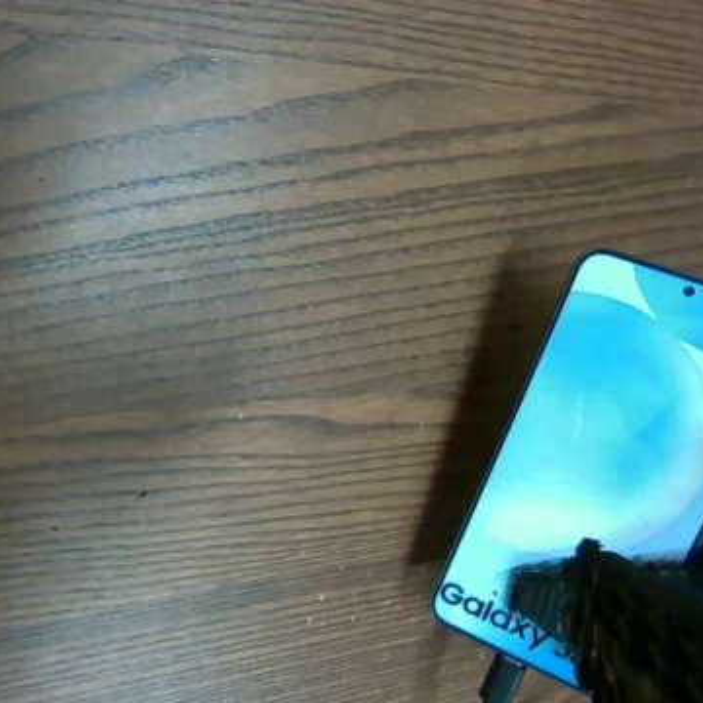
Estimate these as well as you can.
- how far forward along the gripper's axis is the phone at (670, 352) relative to the finger tips
Answer in inches.
- 5.2 in
